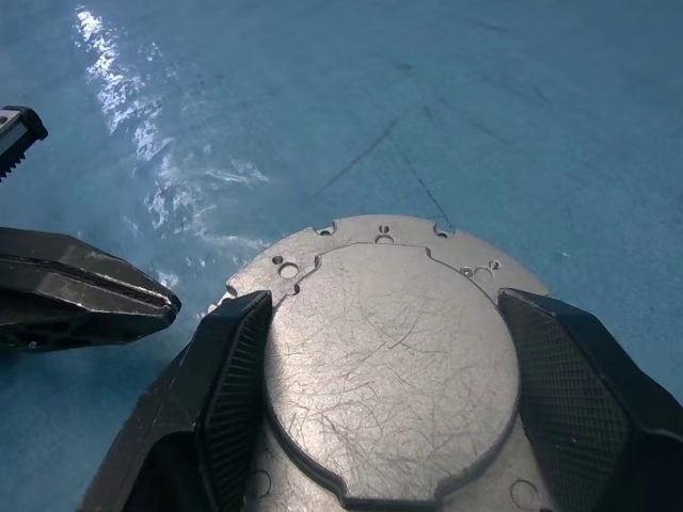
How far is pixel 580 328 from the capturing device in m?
0.077

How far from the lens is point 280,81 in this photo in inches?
9.64

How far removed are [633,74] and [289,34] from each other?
0.199 metres

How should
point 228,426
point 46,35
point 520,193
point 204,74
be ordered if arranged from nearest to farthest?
1. point 228,426
2. point 520,193
3. point 204,74
4. point 46,35

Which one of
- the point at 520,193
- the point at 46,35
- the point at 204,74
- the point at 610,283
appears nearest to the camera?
the point at 610,283

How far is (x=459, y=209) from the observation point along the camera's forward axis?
0.183 metres

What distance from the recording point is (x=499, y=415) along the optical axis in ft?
0.265

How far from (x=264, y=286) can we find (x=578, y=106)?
0.192m

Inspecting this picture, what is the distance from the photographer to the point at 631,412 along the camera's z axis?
0.061 metres

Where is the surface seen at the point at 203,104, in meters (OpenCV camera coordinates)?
(-0.077, -0.087, 0.239)

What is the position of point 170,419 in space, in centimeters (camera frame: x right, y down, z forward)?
(-2.5, 2.4, 6.1)

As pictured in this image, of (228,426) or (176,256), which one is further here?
(176,256)

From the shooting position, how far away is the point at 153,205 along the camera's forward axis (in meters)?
0.200

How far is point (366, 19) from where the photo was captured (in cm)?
27.2

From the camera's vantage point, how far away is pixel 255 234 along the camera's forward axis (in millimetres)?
188

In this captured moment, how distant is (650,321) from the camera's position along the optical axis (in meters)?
0.147

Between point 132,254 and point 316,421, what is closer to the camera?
point 316,421

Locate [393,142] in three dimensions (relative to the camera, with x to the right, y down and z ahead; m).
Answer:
(0.027, -0.057, 0.210)

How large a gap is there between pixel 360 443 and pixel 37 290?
8.6cm

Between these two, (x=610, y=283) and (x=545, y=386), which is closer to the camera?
(x=545, y=386)

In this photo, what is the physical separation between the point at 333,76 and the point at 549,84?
0.384 feet

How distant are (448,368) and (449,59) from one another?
210 mm
